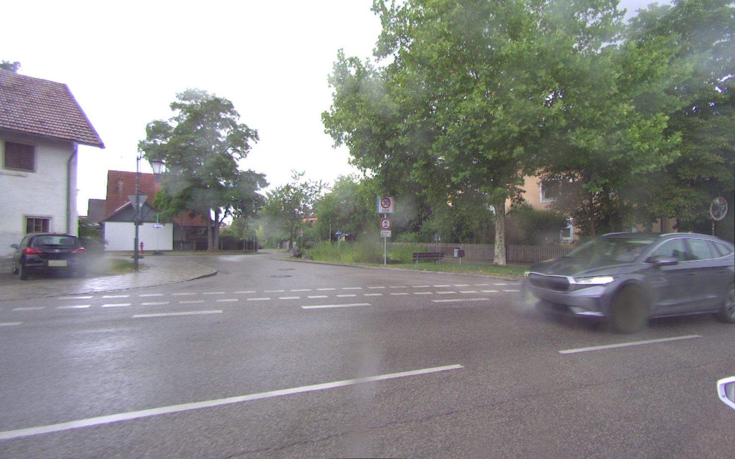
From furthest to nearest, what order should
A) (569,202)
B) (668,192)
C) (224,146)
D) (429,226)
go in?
(224,146) > (429,226) > (569,202) > (668,192)

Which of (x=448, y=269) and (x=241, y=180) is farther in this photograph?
(x=241, y=180)

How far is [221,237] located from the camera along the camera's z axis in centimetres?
4068

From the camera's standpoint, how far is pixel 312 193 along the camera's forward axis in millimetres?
45174

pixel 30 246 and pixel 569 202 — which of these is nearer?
pixel 30 246

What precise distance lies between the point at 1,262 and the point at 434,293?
16654mm

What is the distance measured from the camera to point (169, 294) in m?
8.44

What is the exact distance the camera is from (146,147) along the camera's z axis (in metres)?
32.8

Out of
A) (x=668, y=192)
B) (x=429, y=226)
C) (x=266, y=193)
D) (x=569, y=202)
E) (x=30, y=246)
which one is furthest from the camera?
(x=266, y=193)

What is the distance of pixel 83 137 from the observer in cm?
1599

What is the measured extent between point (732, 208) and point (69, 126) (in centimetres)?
2894

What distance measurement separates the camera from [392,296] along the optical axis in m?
8.74

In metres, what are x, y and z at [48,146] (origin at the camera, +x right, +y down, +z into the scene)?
(-13.38, -3.42, 15.66)

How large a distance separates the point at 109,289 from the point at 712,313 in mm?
13160

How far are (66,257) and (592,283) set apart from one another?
48.4 feet

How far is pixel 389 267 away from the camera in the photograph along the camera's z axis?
17.3 meters

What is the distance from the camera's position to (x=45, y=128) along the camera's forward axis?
1506cm

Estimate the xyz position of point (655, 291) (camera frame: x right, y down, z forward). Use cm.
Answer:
(479, 96, 631)

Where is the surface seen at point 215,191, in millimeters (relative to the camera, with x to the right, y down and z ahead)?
(-13839, -3461, 33615)

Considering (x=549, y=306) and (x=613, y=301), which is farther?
(x=549, y=306)

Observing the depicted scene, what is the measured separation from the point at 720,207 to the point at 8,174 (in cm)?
2930

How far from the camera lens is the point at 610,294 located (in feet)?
20.4

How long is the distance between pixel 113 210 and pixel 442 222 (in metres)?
31.6
